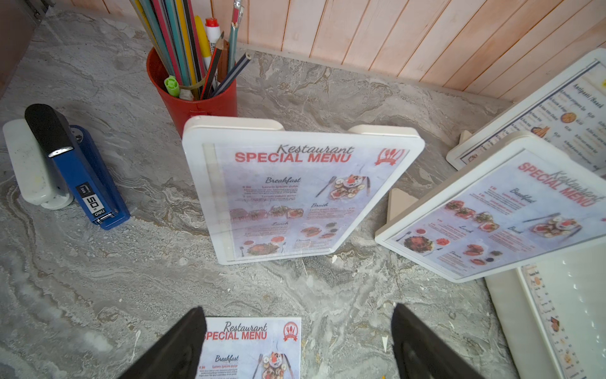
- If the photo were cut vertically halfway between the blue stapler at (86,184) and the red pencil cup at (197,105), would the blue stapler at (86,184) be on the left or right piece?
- Left
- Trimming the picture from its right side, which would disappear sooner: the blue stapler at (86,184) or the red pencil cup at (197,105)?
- The red pencil cup
